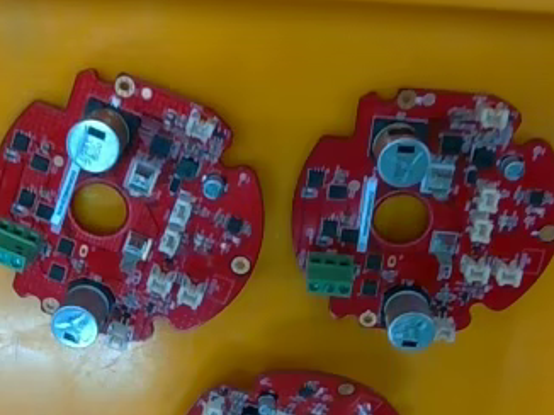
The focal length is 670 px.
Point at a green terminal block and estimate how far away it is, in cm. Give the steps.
Pixel: (9, 244)
Opposite edges: (3, 263), (20, 226)
Apparent size = √((20 − 3)² + (263 − 226)²) = 41 px
Real size ≈ 1.4 cm
Depth = focal length × real size / apparent size = 670 × 1.4 / 41 = 22.9 cm
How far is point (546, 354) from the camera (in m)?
0.27
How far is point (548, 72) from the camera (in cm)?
21.8
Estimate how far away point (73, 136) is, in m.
0.20
